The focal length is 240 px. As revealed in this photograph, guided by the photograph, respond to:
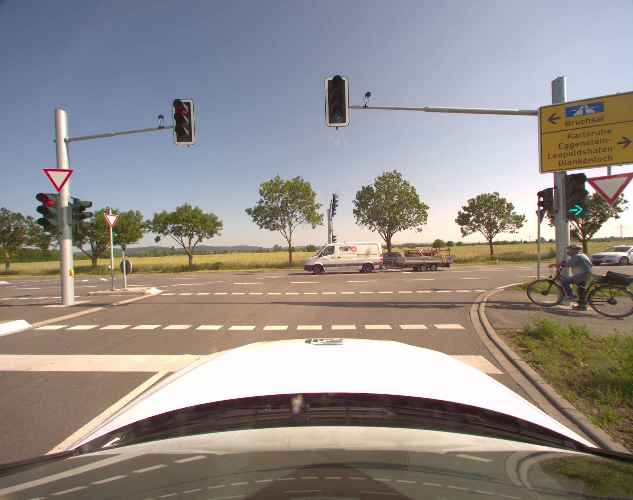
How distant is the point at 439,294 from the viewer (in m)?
8.02

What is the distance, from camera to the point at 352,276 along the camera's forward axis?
1465 cm

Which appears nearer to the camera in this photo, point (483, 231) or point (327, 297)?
point (327, 297)

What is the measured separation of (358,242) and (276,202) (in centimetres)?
1813

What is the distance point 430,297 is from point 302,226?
2578cm

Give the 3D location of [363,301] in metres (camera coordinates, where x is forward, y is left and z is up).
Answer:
(7.08, -1.28, -1.57)

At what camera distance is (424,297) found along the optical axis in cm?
758

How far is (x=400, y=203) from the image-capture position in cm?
3137

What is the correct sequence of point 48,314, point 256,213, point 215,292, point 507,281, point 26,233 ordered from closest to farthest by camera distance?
point 48,314, point 215,292, point 507,281, point 256,213, point 26,233

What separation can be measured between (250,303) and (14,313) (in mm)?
6401

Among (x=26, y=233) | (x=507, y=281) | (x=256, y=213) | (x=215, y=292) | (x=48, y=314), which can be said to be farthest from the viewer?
(x=26, y=233)

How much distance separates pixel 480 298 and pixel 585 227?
1671 inches

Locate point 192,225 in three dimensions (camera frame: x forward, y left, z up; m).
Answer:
(32.65, 17.65, 3.11)

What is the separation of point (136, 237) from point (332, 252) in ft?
106

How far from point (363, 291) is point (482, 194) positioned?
33269 mm

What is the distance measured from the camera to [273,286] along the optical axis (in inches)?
432

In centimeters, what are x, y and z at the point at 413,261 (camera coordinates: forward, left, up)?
(1743, -684, -94)

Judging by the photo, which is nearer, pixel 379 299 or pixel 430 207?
pixel 379 299

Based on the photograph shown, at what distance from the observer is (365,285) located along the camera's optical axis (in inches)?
416

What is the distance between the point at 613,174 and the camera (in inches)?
235

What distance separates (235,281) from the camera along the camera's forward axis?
44.5 ft

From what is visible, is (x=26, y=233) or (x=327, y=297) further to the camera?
(x=26, y=233)

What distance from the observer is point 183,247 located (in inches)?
1312
